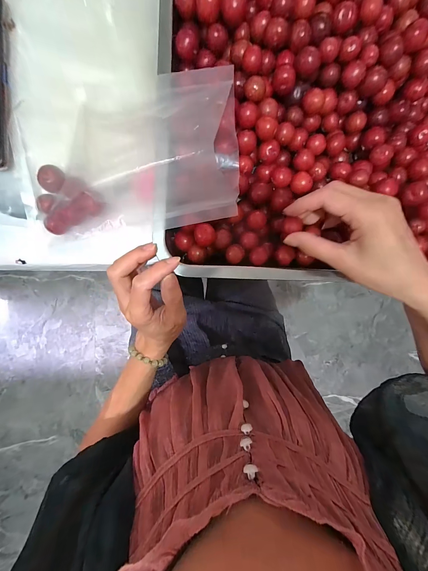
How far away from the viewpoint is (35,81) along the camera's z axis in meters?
0.25

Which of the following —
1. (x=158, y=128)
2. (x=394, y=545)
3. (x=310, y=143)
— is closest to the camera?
(x=394, y=545)

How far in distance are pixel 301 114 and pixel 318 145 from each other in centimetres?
3.9

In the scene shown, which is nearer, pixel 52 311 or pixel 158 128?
pixel 158 128

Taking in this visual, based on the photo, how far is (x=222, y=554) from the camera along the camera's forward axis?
14.1 cm

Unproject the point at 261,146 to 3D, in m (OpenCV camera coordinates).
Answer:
(0.054, -0.155, 0.276)

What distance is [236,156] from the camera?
0.815 ft

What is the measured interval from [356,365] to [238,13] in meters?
1.38

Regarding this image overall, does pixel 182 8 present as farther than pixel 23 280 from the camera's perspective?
No

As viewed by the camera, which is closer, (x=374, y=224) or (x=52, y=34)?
(x=374, y=224)

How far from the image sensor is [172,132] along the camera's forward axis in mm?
249

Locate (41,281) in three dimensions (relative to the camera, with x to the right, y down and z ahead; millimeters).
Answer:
(-712, -17, 1018)

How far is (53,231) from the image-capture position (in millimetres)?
266

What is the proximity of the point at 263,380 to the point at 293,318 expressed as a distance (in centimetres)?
95.2

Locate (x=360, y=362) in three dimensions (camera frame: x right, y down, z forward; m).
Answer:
(0.735, 0.387, 1.236)

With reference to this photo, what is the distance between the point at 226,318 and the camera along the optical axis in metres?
0.54

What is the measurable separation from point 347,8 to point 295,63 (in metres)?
0.07

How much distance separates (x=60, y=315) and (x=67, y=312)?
0.03m

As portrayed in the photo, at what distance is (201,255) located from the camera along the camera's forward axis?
0.27 m

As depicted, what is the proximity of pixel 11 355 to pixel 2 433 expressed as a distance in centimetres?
33.5

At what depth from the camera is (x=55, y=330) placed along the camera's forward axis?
1.05 meters

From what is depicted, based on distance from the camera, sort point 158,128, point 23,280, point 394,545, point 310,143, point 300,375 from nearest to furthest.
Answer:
point 394,545, point 158,128, point 310,143, point 300,375, point 23,280

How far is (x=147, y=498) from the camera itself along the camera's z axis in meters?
0.19
